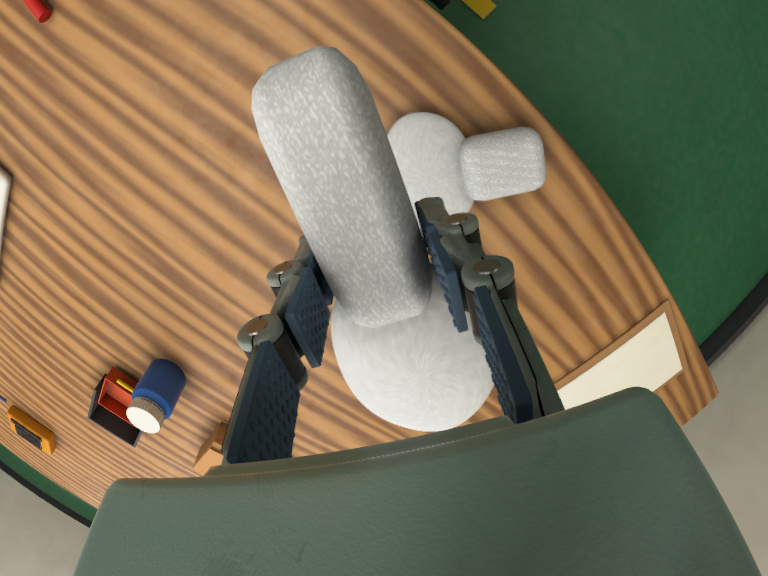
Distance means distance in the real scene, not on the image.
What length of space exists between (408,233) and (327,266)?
0.107 ft

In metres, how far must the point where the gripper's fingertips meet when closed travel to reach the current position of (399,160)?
0.335

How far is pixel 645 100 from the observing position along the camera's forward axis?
1114 mm

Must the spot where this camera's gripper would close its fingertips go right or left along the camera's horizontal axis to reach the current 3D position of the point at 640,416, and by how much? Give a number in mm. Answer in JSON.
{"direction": "right", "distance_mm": 35}

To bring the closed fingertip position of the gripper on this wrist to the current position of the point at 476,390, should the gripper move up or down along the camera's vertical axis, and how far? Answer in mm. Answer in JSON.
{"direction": "down", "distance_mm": 71}

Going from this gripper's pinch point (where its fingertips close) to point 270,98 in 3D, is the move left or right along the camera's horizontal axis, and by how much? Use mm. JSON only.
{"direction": "left", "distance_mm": 33}

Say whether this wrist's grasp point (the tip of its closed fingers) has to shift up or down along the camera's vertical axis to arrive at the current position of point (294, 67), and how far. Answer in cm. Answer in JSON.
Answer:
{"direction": "up", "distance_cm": 5.9}

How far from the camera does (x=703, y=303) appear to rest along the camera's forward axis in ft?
5.247

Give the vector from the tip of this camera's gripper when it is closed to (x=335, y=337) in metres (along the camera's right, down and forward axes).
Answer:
(-0.021, 0.039, 0.021)

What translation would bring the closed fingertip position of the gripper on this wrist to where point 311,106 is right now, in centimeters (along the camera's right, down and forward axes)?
(-2.0, -4.3, -5.8)

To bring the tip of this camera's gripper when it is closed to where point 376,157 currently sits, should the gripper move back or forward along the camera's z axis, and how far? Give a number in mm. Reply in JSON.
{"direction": "back", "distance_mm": 45}

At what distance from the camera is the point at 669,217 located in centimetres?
135.6

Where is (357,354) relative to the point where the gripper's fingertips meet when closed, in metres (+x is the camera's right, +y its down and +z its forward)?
(-0.010, 0.047, 0.018)

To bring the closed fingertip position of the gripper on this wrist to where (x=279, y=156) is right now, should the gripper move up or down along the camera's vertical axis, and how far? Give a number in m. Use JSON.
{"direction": "up", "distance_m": 0.029}

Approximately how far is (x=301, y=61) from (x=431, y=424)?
0.653ft

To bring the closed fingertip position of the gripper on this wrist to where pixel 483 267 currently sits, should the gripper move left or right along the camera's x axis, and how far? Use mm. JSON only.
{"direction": "right", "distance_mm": 33}

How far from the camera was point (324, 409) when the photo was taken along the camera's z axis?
2.405 feet

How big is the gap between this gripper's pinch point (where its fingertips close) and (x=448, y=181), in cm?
34.5

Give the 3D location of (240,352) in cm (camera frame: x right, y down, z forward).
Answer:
(-25.9, 11.6, 65.7)

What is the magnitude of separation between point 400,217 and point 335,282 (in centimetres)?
3.5
